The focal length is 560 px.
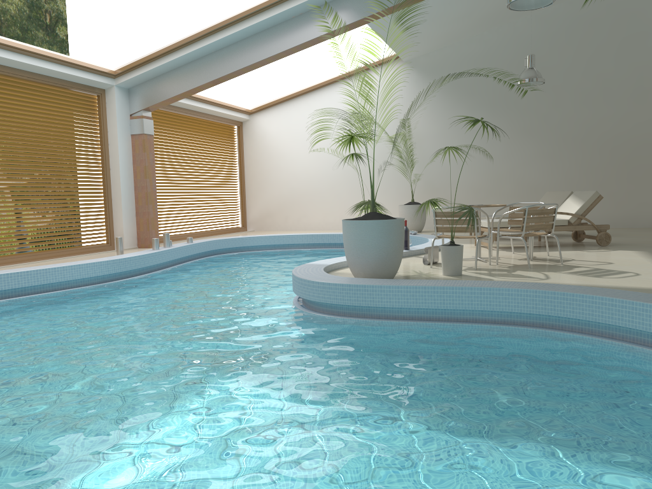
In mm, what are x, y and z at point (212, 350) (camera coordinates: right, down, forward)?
(-873, 814, 4335)

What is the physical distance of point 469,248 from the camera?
8987 mm

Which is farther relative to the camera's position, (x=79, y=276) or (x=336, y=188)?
(x=336, y=188)

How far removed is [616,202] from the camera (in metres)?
12.6

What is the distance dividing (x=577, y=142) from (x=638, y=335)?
968 cm

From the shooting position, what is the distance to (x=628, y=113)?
1234cm

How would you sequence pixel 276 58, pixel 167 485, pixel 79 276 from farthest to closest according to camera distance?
pixel 276 58
pixel 79 276
pixel 167 485

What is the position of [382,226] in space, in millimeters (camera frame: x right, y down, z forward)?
(562, -175, 5633)

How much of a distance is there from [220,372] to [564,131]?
37.5 ft

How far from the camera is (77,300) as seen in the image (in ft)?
22.1

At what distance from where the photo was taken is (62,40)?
20752 mm

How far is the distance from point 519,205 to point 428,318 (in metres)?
9.04

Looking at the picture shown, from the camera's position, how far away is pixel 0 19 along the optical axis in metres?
18.3

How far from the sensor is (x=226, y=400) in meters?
3.24

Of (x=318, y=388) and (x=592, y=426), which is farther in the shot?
(x=318, y=388)

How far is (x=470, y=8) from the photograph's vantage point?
11.4 metres

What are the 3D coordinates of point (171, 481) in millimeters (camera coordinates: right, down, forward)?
(-637, 976, 2330)

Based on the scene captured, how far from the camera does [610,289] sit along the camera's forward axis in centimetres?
454

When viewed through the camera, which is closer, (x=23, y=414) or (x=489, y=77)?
(x=23, y=414)

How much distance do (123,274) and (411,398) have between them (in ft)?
21.2

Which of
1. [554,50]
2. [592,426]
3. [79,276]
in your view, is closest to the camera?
[592,426]

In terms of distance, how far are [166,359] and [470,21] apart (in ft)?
35.2

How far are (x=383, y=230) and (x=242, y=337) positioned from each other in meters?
1.82
